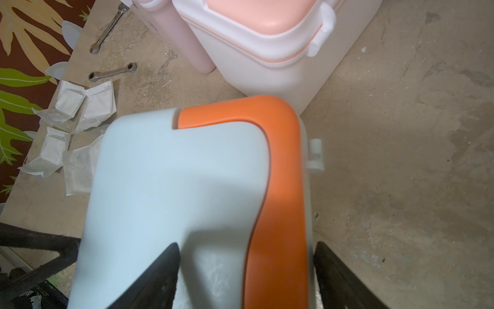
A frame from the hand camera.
1. Before grasping the orange handle at <281, 174>, what lateral and vertical alignment move is needed in metres? Roughly is fine.
right: 0.02 m and up: 0.04 m
